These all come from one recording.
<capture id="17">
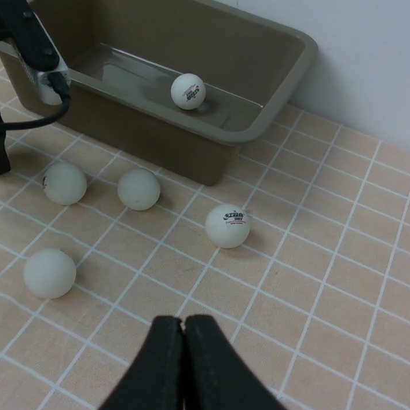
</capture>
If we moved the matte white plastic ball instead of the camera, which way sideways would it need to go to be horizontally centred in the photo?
right

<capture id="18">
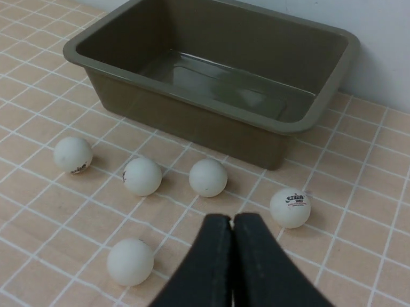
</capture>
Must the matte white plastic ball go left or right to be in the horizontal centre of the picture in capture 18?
right

